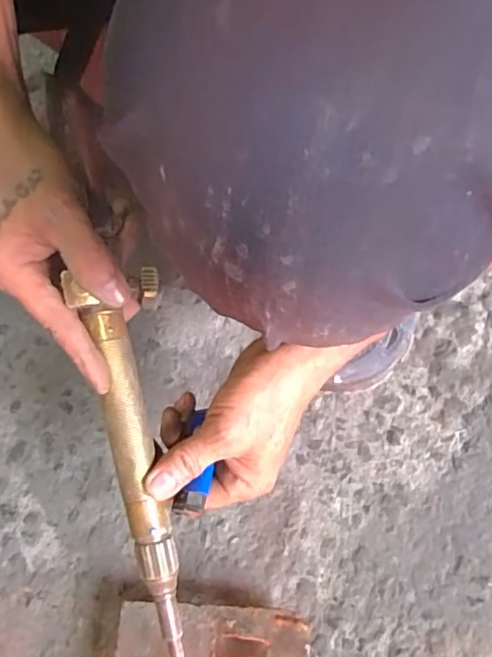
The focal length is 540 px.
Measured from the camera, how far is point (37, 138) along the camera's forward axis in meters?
0.319

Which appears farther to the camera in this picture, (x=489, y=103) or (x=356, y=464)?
(x=356, y=464)

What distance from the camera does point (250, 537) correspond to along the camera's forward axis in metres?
0.449

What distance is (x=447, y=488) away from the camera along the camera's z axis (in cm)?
45.0

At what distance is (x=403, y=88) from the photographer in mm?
118

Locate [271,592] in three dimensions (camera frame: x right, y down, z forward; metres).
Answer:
(0.021, 0.218, 0.431)

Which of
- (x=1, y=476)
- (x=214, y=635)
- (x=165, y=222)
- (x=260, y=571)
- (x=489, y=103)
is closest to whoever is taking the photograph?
(x=489, y=103)

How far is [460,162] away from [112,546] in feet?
1.440

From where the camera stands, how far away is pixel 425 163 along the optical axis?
0.408 feet

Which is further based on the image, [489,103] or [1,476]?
[1,476]

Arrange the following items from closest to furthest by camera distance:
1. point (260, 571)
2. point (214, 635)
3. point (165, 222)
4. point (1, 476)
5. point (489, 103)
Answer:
point (489, 103), point (165, 222), point (214, 635), point (260, 571), point (1, 476)

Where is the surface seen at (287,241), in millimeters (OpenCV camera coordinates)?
(10, -20, 133)

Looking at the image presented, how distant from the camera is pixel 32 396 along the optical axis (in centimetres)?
53.6

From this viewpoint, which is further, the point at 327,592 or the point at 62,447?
the point at 62,447

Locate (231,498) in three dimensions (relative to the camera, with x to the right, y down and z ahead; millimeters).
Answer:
(-10, 114, 355)

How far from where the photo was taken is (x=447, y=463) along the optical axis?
45.9 cm

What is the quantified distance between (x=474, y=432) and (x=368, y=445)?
0.090m

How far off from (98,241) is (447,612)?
0.374 metres

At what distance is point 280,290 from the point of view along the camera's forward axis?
142mm

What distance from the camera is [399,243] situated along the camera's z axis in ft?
0.431

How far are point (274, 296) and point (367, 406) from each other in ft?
1.207

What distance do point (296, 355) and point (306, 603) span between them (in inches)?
8.80

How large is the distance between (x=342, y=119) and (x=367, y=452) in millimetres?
391
